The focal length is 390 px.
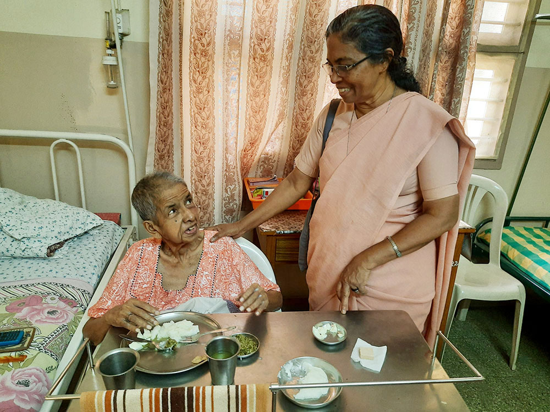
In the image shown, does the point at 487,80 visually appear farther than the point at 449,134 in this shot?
Yes

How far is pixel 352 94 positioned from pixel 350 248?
577 mm

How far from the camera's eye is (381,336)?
1145 mm

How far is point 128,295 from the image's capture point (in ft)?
4.76

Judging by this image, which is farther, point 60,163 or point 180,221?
point 60,163

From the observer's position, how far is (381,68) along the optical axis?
1.37 meters

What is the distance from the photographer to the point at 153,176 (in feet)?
4.86

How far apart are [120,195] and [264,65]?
128 cm

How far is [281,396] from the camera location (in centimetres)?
92

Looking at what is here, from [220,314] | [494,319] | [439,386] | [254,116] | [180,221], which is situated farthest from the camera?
[494,319]

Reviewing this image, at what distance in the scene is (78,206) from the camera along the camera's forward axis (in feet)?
8.61

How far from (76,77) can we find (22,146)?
0.56 metres

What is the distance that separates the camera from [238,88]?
2316 mm

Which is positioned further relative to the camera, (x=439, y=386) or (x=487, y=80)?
(x=487, y=80)

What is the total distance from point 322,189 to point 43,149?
6.21ft

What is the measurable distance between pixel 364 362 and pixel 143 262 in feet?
2.99

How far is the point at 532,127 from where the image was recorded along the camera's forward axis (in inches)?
113

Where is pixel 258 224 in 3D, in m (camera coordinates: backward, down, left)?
(-1.79, 0.09, 0.08)

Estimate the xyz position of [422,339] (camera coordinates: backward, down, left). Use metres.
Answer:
(-1.14, 0.39, -0.43)

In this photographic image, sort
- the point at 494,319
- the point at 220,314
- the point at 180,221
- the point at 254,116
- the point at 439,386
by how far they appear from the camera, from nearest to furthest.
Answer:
the point at 439,386 → the point at 220,314 → the point at 180,221 → the point at 254,116 → the point at 494,319

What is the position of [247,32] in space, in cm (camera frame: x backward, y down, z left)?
(-222, -100, 16)

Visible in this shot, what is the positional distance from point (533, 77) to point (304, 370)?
2839 mm

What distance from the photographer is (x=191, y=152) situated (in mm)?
2387
